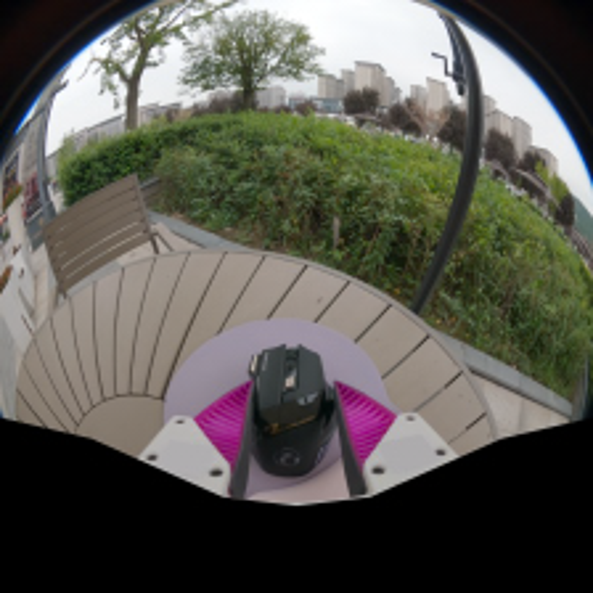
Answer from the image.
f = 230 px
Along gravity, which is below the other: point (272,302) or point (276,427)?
point (272,302)
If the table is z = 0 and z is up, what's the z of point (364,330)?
0 millimetres
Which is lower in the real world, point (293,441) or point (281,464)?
point (281,464)
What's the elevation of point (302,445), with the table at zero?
66 millimetres
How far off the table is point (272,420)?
90 millimetres
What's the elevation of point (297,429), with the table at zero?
81 millimetres
